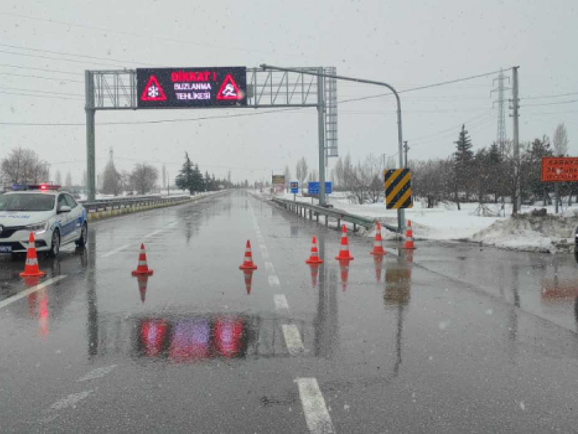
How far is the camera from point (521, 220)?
1597 centimetres

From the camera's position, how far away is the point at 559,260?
11934 mm

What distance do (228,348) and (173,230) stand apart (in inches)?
631

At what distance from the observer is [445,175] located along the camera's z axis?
4699cm

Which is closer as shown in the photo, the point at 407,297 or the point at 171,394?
the point at 171,394

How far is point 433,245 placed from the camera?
1520 cm

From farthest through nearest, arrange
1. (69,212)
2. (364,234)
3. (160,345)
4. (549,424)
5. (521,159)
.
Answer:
(521,159) > (364,234) > (69,212) > (160,345) > (549,424)

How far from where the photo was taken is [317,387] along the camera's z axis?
158 inches

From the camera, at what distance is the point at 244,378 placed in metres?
4.17

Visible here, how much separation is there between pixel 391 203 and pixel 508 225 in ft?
12.5

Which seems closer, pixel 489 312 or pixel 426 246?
pixel 489 312

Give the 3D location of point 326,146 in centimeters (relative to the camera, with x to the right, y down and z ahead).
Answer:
(261, -491, 3727)

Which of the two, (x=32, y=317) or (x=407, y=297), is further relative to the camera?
(x=407, y=297)

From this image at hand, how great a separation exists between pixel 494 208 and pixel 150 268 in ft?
98.2

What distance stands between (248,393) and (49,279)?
6358mm

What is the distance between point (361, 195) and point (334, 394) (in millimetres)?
50389

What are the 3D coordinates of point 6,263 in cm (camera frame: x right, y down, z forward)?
(-604, 99, 1103)

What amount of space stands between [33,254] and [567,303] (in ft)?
28.3

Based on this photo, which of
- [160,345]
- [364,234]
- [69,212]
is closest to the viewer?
[160,345]

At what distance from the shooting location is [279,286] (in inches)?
334

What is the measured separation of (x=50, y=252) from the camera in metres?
11.7

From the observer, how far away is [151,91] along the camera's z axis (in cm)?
3129

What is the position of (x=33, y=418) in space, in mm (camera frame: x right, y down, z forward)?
(-1667, 1318, 3379)
